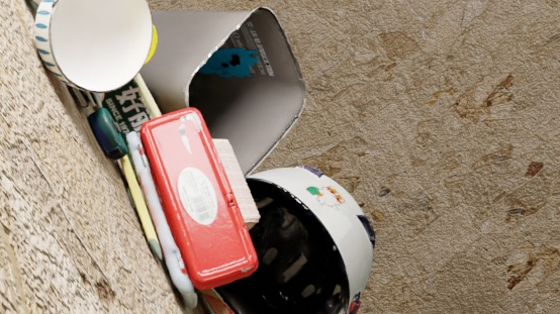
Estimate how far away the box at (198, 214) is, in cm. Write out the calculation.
Opposite edges: (160, 115), (221, 286)
Actual span ≈ 20.0 cm
Span in pixels = sqrt((221 - 160)^2 + (286 - 115)^2) = 182 px
Focal length ≈ 930 px
Depth = focal length * actual span / span in pixels = 930 * 20.0 / 182 = 102.2 cm
